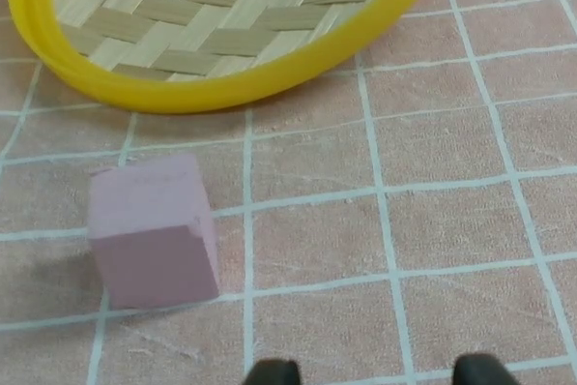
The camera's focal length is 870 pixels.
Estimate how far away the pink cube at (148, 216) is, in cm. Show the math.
True size ≈ 4.7 cm
Edges: (138, 163), (165, 306)
Size in the image = sqrt((165 - 138)^2 + (306 - 163)^2) = 146 px
Distance from the camera = focal length * true size / size in the image = 870 * 4.7 / 146 = 28.0 cm
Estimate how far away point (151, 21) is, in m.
0.408
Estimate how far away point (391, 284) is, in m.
0.286
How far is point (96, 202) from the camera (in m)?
0.277
